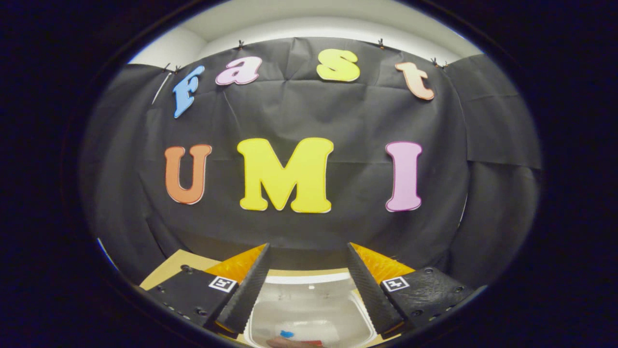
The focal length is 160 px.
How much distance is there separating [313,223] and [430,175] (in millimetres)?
545

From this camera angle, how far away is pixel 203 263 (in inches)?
20.75

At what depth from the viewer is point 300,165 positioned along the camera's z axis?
53.2 centimetres

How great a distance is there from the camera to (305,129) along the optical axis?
1.720ft

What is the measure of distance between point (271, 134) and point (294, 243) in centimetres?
47.8

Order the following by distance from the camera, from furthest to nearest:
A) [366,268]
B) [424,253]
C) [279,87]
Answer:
1. [424,253]
2. [279,87]
3. [366,268]

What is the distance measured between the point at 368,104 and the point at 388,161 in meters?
0.264

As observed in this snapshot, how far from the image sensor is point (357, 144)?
528 millimetres

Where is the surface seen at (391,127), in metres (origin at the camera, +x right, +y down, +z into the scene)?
(0.313, -0.228, 0.513)

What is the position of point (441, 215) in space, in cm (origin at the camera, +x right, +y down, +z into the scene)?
(64.5, 20.4, 54.5)

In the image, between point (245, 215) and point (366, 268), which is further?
point (245, 215)

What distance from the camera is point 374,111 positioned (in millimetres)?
514

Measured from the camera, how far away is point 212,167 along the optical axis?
530mm

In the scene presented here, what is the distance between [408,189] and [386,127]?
28.4cm

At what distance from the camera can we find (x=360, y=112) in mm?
519

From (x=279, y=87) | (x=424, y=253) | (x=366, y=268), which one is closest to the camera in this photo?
(x=366, y=268)

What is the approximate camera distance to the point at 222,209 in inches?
21.50

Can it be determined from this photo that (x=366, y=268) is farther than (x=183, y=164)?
No

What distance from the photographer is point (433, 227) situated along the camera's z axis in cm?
55.8

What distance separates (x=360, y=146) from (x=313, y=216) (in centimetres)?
33.6

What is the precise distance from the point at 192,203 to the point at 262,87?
63.8 cm

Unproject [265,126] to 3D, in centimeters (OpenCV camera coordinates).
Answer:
(-16.6, -21.7, 52.0)
